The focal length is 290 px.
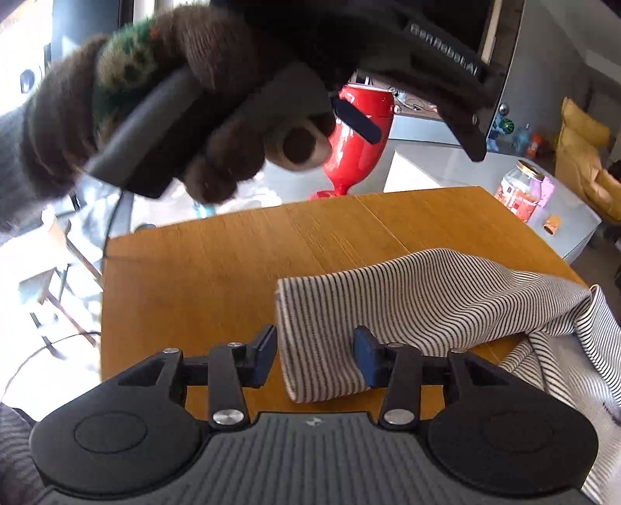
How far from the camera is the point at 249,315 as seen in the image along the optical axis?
0.618ft

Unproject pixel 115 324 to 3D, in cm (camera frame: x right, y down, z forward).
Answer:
(-13.7, 4.2, 16.4)

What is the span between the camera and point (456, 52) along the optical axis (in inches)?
3.37

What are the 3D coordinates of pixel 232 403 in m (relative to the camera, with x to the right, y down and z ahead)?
(-0.019, 0.033, 0.061)

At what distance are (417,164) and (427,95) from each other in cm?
68.2

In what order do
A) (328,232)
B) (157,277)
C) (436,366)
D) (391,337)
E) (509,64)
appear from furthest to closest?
(509,64) → (328,232) → (157,277) → (391,337) → (436,366)

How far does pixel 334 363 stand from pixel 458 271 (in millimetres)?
128

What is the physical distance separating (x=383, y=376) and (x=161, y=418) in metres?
0.07

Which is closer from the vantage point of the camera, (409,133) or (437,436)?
(437,436)

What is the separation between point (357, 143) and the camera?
85.7 centimetres

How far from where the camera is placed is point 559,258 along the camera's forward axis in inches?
11.90

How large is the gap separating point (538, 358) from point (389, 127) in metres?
0.84

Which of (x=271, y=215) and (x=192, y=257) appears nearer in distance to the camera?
(x=192, y=257)

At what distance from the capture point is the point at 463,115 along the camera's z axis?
119 mm

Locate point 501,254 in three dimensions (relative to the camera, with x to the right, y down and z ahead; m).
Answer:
(0.215, -0.011, 0.281)

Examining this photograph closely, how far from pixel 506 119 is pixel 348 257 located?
3.27 metres

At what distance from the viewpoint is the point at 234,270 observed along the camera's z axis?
0.707 ft

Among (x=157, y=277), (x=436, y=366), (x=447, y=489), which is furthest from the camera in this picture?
(x=157, y=277)

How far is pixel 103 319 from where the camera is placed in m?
0.17

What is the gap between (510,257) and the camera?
11.08 inches

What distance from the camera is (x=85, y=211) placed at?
146.6 centimetres

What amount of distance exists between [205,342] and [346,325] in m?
0.09

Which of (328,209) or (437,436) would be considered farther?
(328,209)
